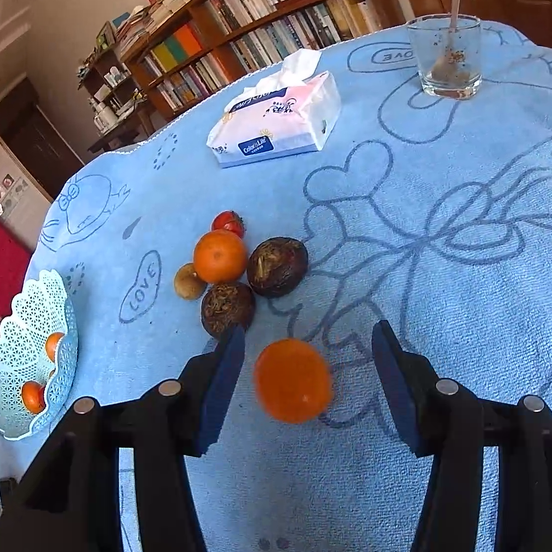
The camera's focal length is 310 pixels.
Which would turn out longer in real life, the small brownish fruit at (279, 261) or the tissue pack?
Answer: tissue pack
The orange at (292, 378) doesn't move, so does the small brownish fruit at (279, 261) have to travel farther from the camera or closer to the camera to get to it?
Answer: closer
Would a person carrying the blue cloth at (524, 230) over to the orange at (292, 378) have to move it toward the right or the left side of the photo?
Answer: left
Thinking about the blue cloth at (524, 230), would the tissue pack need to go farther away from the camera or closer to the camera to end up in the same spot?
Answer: closer
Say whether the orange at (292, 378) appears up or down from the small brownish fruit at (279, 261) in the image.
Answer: down
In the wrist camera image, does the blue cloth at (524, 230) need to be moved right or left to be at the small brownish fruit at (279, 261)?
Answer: left
